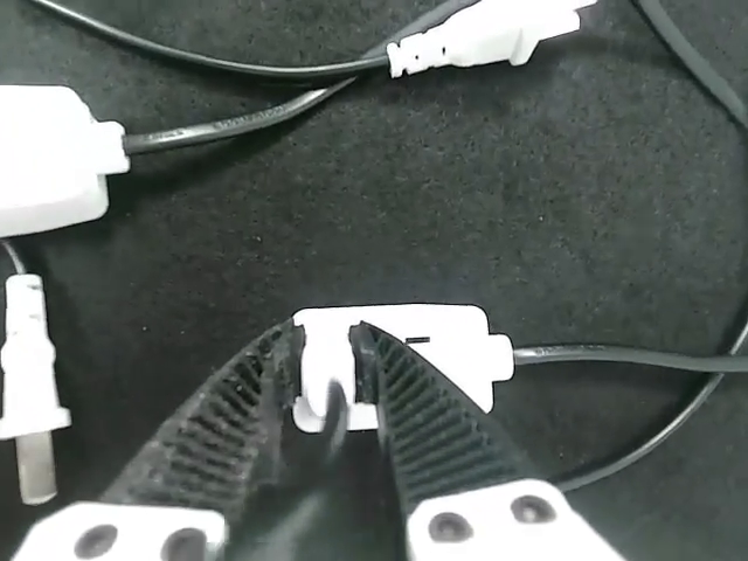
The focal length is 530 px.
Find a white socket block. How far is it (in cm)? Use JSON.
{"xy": [459, 350], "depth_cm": 13.3}
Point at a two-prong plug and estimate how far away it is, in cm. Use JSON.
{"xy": [29, 386], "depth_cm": 12.0}
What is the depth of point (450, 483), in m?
0.083
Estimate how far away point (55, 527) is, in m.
0.072
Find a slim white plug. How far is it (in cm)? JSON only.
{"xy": [491, 41], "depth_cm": 13.4}
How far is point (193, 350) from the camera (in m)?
0.139
